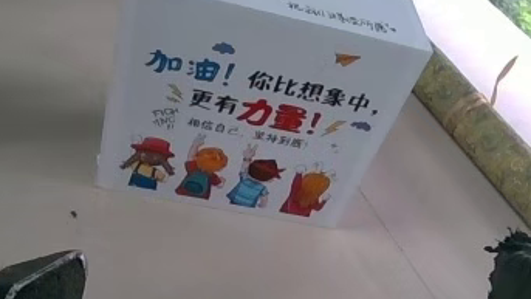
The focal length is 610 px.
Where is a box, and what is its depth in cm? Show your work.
Pixel: (265, 76)
Edge pixels: (117, 36), (408, 92)
Size in the image = √((408 − 117)² + (92 − 36)²) = 296 px
Actual size ≈ 17.0 cm
Distance = focal length × actual size ÷ size in the image = 610 × 17.0 ÷ 296 = 35.0 cm
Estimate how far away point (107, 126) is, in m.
0.378
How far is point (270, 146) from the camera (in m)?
0.387
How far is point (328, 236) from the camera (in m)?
0.417
